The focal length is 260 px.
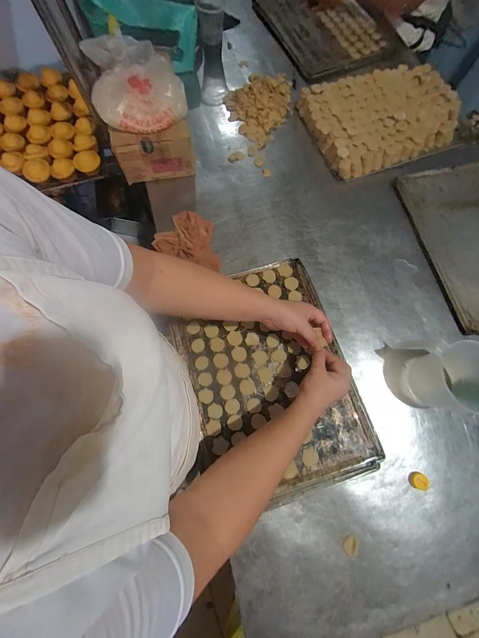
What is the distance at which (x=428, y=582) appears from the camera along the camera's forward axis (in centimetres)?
46.5

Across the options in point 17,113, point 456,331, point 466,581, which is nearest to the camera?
point 466,581

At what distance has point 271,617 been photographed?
1.498ft

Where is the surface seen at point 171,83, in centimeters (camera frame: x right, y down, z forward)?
(-15.2, -52.7, 57.3)

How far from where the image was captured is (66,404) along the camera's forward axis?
19.0cm

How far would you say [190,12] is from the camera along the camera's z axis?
72.4 cm

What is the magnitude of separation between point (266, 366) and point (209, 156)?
61.7 cm

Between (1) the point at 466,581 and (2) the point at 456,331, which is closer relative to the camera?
(1) the point at 466,581

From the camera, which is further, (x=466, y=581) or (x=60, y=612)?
(x=466, y=581)

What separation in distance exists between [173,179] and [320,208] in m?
0.417

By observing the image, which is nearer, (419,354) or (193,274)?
(193,274)

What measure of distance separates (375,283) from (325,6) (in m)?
1.151

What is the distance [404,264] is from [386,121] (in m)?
0.440

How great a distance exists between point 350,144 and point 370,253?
1.039ft

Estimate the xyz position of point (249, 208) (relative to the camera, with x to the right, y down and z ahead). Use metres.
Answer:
(0.029, -0.301, 0.699)

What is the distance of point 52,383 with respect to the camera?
18.5 cm

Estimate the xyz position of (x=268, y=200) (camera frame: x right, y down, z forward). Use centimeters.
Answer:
(8.1, -32.7, 70.9)

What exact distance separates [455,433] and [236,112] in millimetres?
1020

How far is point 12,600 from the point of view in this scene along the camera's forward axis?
0.130 meters

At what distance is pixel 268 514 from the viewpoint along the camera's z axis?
0.494 m

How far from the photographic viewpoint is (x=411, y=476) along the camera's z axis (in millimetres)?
505

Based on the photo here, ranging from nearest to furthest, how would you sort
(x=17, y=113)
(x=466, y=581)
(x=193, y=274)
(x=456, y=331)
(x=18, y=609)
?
(x=18, y=609) < (x=193, y=274) < (x=466, y=581) < (x=456, y=331) < (x=17, y=113)

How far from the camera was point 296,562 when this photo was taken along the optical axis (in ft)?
1.564
